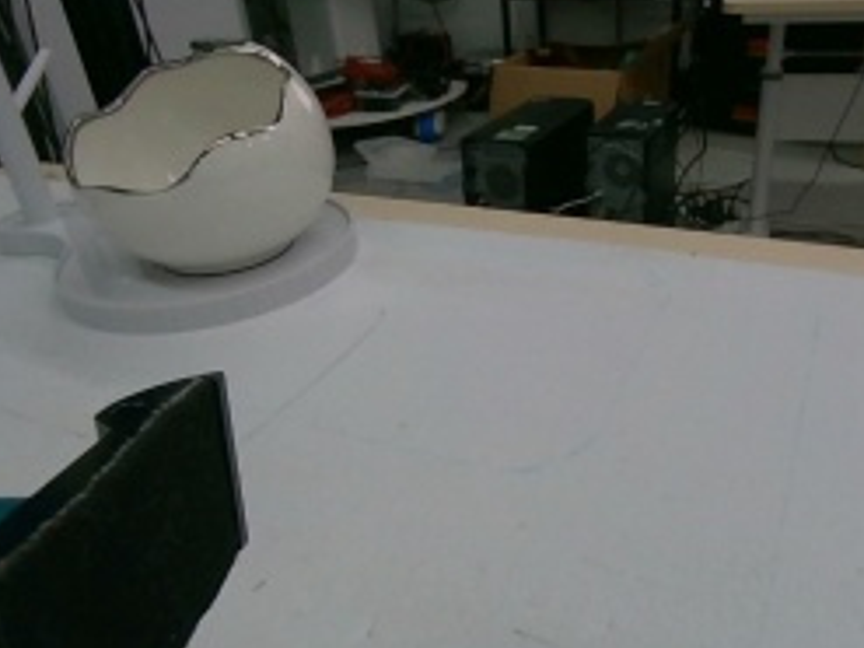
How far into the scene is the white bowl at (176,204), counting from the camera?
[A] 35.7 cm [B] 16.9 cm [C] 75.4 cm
A
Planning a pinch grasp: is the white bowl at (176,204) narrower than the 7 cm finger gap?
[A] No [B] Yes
A
